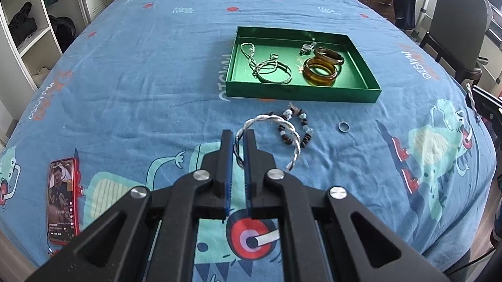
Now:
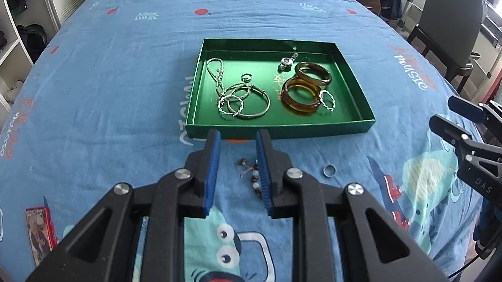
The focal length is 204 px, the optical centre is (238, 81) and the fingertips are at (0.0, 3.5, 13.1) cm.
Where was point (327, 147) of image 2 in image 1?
[341, 109]
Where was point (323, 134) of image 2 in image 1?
[337, 100]
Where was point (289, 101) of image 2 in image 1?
[309, 73]
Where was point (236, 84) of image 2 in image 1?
[265, 61]
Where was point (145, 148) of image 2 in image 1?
[187, 103]
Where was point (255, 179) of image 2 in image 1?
[282, 127]
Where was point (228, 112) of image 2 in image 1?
[259, 79]
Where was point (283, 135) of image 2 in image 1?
[304, 98]
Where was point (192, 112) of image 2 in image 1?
[230, 77]
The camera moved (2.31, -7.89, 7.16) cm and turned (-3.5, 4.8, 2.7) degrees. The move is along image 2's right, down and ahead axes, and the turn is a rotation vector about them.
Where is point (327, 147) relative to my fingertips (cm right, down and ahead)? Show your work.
Match in image 1: (341, 109)
Lens distortion: too large to triangulate
Depth ≈ 27.7 cm
Right of the camera ≈ 13.6 cm
Down from the camera ≈ 10.0 cm
From the fingertips = (right, down, depth) − fingertips = (13.6, 10.0, 27.7) − (0.0, 3.5, 13.1) = (13.6, 6.5, 14.6) cm
Would the fingertips close on that exact spot? no
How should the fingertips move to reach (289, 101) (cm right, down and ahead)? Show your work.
Match in image 1: (309, 73)
Lens distortion: small
Corrected for the turn = (309, 73) rotated by (3.5, -4.8, -2.7) degrees = (290, 58)
Parallax in y = 58 − 101 = -43 px
Pixels from centre = 58 − 81 = -23 px
Depth = (focal length × move down − pixels from centre × move ahead) ÷ parallax = (204 × (-7.89) − (-23) × 7.16) ÷ (-43) = (-1609.56 − (-164.68)) ÷ (-43) = -1444.88 ÷ (-43) = 33.6 cm
Right of the camera ≈ 8.6 cm
Down from the camera ≈ 3.4 cm
From the fingertips = (right, down, depth) − fingertips = (8.6, 3.4, 33.6) − (0.0, 3.5, 13.1) = (8.6, -0.1, 20.5) cm
Would the fingertips close on that exact spot? no
